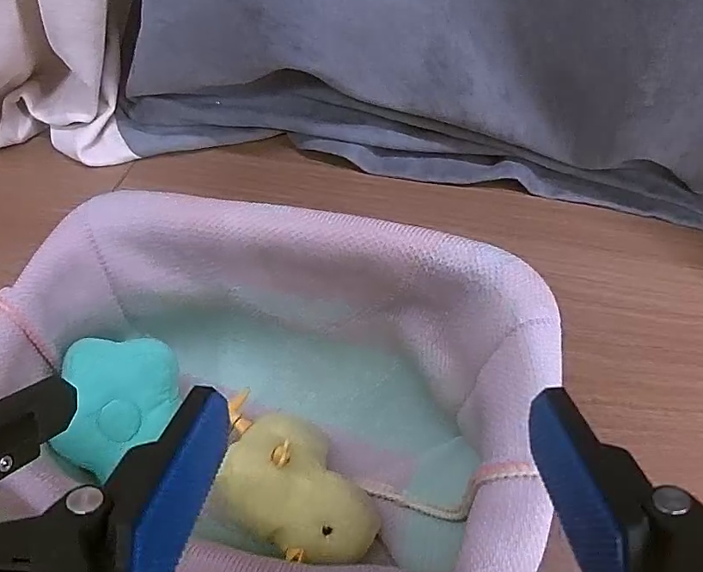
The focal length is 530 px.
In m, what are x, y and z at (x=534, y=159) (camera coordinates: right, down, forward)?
(0.137, -0.094, 0.373)

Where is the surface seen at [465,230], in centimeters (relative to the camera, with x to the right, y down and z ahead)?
(8.0, -3.8, 36.4)

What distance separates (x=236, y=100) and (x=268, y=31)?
9.8 cm

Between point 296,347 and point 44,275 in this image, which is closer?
point 44,275

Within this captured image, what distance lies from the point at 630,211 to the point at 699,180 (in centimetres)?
6.1

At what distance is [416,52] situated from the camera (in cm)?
32.3

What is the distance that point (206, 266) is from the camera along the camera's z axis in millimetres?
236

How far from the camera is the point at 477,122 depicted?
0.354 meters

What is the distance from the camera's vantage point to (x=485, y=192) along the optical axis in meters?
0.387

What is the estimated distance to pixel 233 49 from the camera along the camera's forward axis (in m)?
0.334

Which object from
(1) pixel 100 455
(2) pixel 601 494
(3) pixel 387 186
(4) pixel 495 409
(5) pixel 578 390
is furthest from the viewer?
(3) pixel 387 186

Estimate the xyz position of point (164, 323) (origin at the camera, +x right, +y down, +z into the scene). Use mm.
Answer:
(-96, 20, 261)

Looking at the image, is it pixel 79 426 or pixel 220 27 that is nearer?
pixel 79 426

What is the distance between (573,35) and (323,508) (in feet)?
0.980

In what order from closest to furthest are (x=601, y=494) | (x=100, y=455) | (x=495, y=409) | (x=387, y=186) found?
1. (x=601, y=494)
2. (x=495, y=409)
3. (x=100, y=455)
4. (x=387, y=186)

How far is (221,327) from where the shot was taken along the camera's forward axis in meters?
0.266

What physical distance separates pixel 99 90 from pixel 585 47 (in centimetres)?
38.3

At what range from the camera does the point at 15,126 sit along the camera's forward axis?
1.399ft

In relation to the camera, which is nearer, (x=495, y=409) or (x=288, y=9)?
(x=495, y=409)

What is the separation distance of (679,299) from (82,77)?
484 mm

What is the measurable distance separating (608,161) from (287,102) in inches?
9.91

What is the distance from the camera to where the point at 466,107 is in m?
0.347

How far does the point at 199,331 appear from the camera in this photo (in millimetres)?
268
